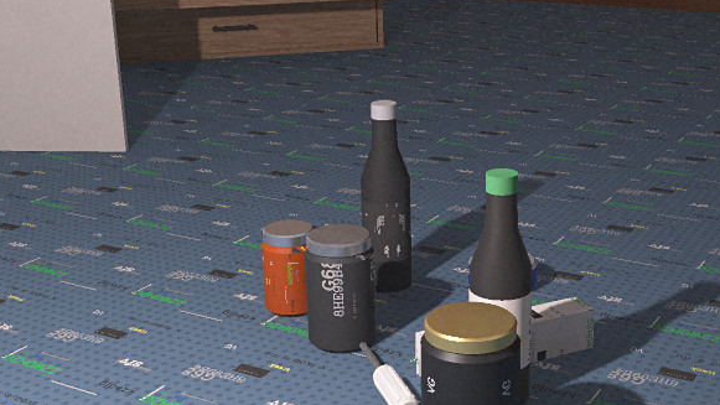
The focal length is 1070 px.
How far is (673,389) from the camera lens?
3.471ft

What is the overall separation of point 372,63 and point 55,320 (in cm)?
155.3

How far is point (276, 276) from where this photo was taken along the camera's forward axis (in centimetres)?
123.8

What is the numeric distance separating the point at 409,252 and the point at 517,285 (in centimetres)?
33.4

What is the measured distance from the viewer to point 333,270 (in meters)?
1.13

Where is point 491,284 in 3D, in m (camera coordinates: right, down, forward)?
(0.123, 0.076, 0.996)

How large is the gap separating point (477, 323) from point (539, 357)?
254 mm

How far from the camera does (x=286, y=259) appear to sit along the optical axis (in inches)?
48.34

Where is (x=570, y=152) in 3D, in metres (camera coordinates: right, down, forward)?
(0.373, -0.088, 1.881)

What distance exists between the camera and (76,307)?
1.31m

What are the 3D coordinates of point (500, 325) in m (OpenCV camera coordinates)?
(0.117, 0.103, 0.893)

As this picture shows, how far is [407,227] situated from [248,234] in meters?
0.31

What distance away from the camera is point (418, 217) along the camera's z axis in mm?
1578

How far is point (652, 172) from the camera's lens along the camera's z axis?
5.758ft

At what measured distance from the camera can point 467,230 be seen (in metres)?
1.52

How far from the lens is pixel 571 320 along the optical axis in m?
1.13
